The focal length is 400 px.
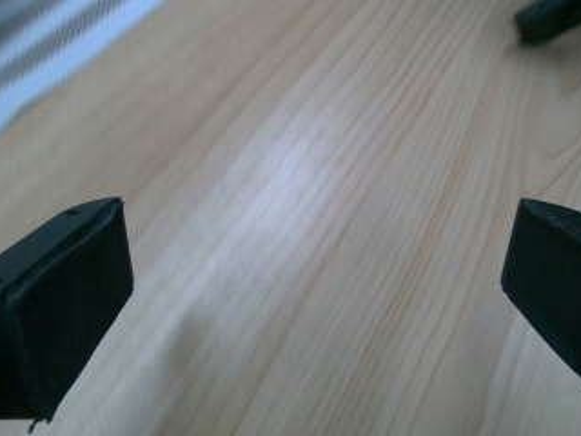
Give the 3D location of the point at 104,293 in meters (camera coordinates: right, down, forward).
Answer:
(-0.037, 0.015, 0.079)

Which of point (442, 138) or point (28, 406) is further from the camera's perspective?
point (442, 138)

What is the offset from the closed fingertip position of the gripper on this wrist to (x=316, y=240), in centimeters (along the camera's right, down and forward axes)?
(-0.1, 0.6, 3.6)

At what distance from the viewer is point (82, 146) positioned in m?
0.16

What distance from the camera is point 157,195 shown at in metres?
0.15

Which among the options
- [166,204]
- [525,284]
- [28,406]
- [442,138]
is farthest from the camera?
[442,138]

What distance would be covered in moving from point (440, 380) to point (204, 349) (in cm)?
7.9

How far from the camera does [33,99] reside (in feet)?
0.54

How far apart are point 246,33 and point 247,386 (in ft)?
0.52

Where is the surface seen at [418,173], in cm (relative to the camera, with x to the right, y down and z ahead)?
(5.3, -1.9, 16.4)

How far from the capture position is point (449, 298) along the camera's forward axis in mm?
142

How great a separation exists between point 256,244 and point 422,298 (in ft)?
0.21

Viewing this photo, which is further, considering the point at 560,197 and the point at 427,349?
the point at 560,197

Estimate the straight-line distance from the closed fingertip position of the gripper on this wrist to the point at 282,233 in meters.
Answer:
0.04

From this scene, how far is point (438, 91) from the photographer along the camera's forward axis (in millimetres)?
184

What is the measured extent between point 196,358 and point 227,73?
0.401 feet

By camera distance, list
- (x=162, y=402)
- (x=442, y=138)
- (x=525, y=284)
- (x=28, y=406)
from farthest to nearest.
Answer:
(x=442, y=138)
(x=162, y=402)
(x=525, y=284)
(x=28, y=406)

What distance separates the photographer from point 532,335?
0.454ft

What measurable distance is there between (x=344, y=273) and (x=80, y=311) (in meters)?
0.09

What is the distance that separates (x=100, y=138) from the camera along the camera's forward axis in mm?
160

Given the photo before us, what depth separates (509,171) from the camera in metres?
0.17

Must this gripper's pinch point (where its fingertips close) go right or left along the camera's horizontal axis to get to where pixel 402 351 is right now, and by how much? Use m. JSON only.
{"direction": "right", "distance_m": 0.027}

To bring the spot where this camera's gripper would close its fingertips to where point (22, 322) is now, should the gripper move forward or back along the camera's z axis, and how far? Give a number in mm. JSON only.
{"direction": "back", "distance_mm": 54}

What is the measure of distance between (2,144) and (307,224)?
0.12m

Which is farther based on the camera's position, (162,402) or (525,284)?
(162,402)

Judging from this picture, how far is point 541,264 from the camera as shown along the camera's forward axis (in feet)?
0.26

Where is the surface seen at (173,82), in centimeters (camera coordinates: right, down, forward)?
(-5.2, -6.0, 17.4)
